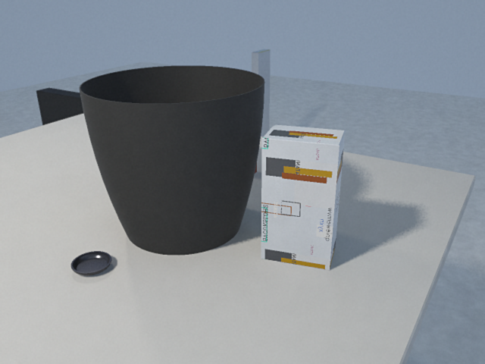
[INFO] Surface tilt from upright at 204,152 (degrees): 5 degrees
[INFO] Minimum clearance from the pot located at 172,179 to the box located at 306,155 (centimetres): 2 centimeters
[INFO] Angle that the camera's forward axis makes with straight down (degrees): 66 degrees
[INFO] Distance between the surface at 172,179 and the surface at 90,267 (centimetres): 17 centimeters
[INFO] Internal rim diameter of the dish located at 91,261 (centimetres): 5 centimeters
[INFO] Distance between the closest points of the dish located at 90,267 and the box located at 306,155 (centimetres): 20 centimeters
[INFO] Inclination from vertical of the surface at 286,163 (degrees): 0 degrees
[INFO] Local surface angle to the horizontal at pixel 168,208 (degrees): 78 degrees
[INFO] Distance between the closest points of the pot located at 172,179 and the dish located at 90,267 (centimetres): 4 centimeters
